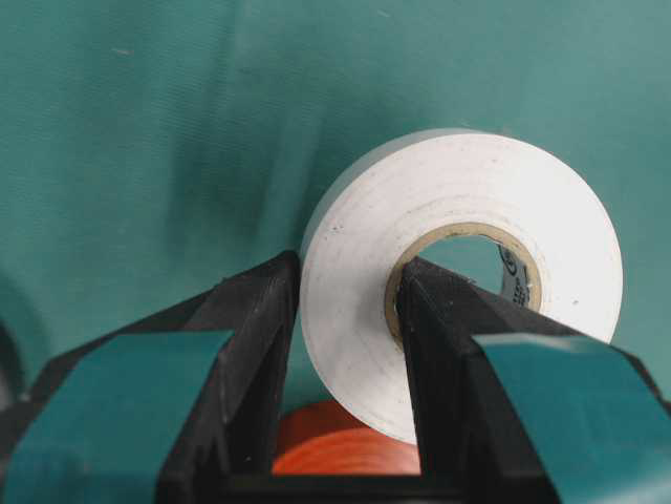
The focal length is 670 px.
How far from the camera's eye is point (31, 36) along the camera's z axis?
172 millimetres

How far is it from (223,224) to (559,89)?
0.368 feet

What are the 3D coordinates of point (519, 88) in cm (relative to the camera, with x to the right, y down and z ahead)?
(6.0, -4.9, 20.6)

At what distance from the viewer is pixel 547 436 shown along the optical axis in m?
0.068

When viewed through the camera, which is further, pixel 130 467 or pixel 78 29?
pixel 78 29

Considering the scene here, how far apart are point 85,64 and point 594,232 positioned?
13.4 centimetres

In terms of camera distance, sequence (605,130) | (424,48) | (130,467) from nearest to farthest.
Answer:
(130,467), (424,48), (605,130)

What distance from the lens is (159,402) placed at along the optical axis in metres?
0.076

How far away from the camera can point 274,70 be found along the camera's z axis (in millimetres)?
188

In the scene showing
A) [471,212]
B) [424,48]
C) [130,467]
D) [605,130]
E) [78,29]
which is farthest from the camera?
[605,130]

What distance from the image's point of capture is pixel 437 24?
0.640ft

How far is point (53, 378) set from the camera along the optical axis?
0.079m

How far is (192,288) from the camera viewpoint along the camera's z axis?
0.201 metres

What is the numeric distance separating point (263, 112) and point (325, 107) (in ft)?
0.060

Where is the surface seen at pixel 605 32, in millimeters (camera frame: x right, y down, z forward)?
(87, -67, 207)

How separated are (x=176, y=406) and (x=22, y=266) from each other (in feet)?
0.433

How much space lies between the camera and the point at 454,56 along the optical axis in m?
0.199

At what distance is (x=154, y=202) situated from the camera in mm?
191

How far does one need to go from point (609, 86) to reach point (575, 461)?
17.7 cm

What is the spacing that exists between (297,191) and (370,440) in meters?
0.080

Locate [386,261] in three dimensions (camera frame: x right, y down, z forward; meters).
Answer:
(0.013, 0.003, 0.139)

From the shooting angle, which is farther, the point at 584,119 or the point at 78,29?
the point at 584,119

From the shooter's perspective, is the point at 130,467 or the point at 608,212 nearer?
the point at 130,467
